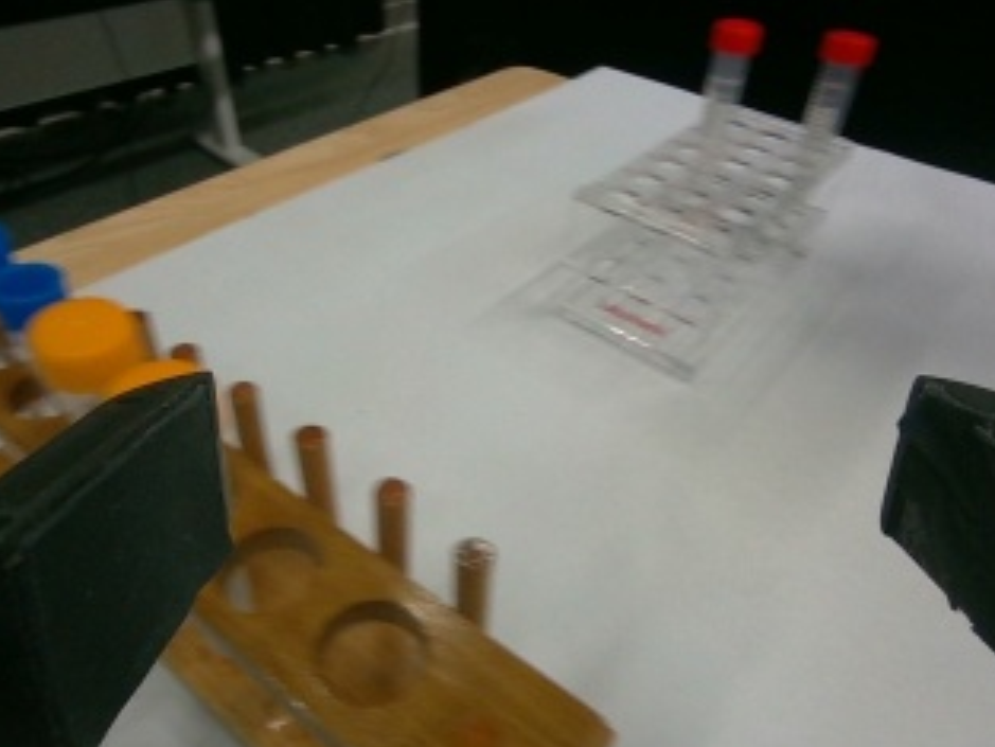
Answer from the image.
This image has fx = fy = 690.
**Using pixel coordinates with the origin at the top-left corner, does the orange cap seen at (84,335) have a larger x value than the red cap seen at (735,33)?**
No

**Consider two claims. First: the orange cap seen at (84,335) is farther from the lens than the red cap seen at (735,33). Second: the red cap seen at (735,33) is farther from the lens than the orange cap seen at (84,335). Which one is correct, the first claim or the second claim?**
The second claim

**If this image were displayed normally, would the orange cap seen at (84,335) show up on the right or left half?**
Left

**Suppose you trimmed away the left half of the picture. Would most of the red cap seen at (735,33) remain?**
Yes

